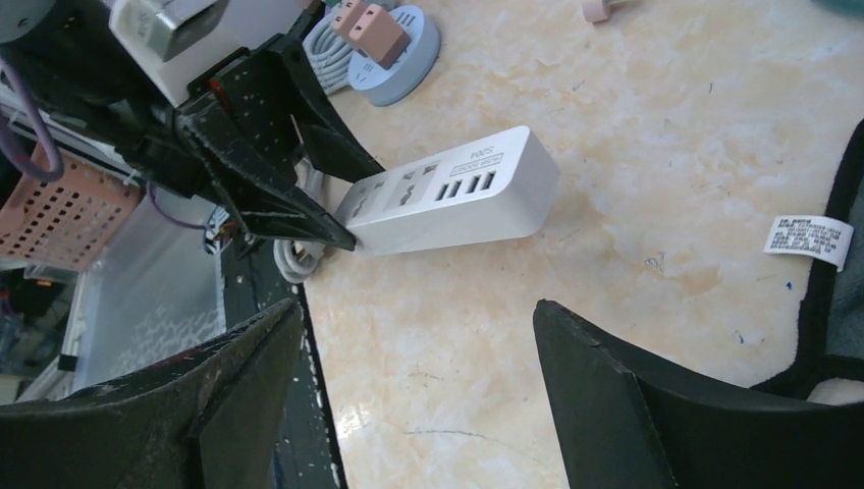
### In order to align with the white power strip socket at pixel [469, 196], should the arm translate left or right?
I'd say right.

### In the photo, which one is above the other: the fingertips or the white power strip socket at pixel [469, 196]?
In the photo, the white power strip socket at pixel [469, 196] is above the fingertips.

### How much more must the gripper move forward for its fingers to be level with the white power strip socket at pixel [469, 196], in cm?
Close to 7.7 centimetres.

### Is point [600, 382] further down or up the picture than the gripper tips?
Point [600, 382] is further down in the picture.

